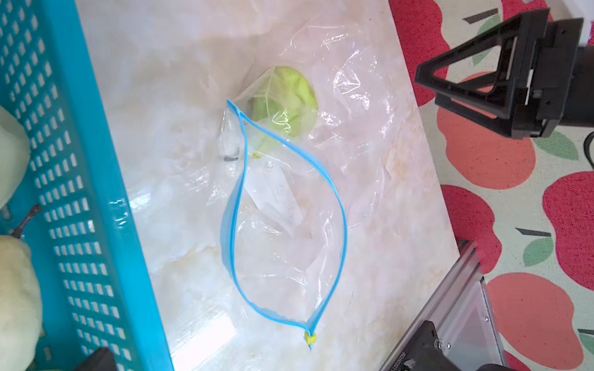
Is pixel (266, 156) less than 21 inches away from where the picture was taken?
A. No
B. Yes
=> B
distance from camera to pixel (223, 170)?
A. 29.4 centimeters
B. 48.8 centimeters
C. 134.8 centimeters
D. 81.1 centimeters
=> A
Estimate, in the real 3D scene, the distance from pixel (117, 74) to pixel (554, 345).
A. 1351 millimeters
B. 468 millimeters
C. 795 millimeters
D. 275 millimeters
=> C
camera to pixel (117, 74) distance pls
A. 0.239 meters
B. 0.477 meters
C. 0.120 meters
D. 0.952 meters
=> A
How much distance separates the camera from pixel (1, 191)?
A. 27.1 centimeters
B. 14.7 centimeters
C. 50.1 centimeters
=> B
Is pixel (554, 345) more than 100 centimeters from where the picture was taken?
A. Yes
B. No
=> B
